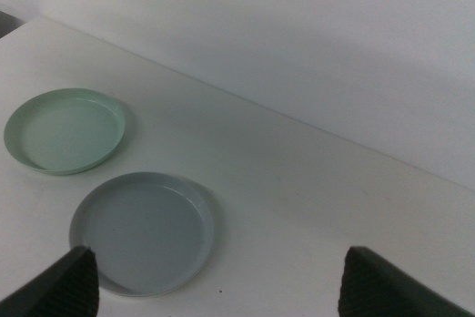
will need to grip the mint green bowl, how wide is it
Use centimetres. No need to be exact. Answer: About 18 cm
